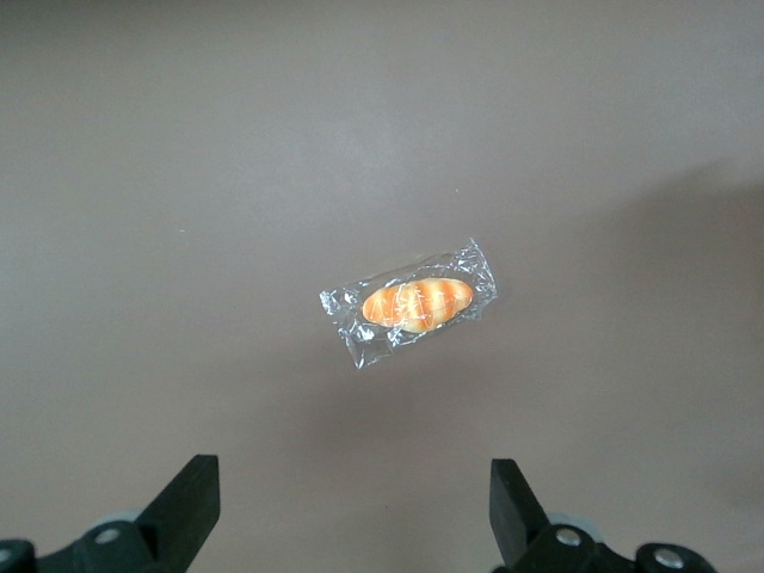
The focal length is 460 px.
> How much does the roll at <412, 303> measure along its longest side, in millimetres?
I'd say 132 millimetres.
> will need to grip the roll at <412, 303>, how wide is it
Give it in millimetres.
I'd say 62 millimetres.
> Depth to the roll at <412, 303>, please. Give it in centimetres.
It's 55 centimetres away.
